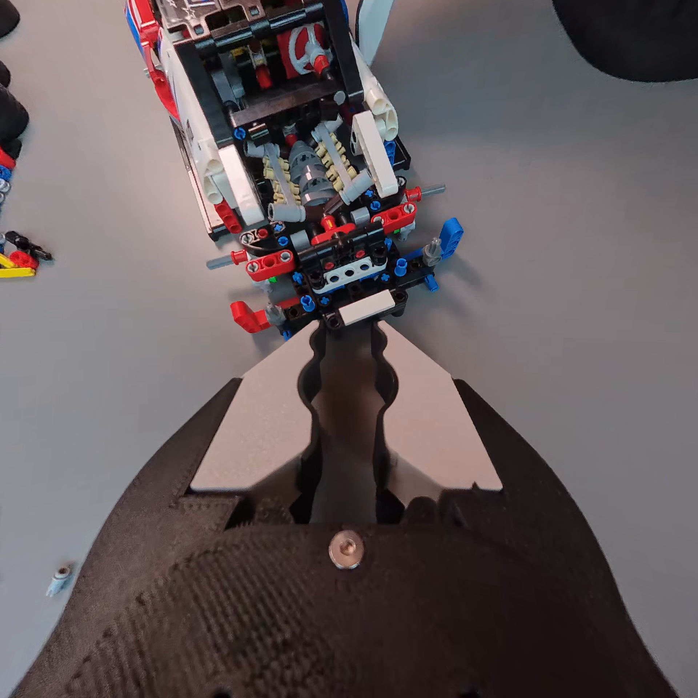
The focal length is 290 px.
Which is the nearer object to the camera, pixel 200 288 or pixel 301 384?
pixel 301 384

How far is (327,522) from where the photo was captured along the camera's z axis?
0.440 ft

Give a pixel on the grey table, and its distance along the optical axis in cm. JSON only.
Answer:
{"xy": [548, 264], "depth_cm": 16.0}

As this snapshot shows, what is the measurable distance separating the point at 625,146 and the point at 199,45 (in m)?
0.234

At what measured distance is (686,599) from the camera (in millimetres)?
120

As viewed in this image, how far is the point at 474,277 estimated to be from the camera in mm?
161

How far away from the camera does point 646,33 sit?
0.174 metres

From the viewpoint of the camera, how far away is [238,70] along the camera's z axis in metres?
0.132

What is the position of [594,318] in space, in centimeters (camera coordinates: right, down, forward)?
(12.7, -1.6, 15.1)

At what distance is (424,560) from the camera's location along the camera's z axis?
4.9 cm

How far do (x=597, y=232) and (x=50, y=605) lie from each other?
32.7 cm

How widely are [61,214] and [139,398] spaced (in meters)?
0.135

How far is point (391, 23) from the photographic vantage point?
8.33 inches

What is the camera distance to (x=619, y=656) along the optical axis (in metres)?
0.042

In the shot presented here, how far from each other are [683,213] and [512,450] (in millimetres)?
199

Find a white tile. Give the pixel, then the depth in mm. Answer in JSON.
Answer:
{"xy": [365, 308], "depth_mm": 134}

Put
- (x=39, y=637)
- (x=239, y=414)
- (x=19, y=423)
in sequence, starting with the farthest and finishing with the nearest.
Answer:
(x=19, y=423) > (x=39, y=637) > (x=239, y=414)

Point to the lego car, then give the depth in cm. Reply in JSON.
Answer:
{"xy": [302, 170], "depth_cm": 14.2}

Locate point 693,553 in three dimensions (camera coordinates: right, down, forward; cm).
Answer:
(14.5, 8.6, 12.4)

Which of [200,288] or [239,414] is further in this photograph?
[200,288]
